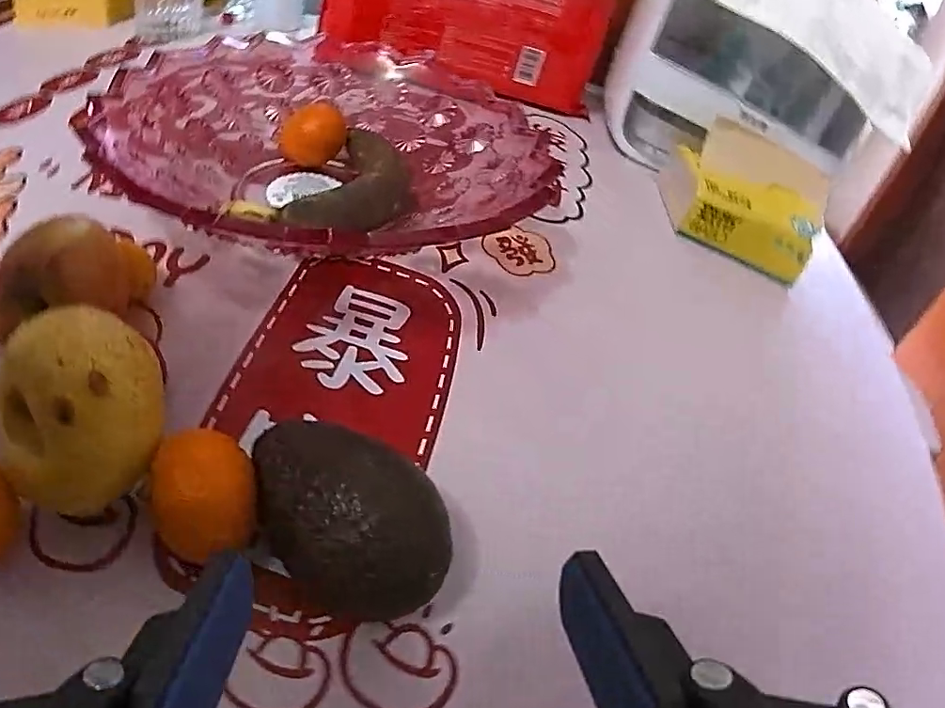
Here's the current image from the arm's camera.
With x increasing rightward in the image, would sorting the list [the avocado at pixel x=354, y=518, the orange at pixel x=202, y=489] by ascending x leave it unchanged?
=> No.
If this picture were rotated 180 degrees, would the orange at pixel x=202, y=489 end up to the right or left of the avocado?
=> Right.
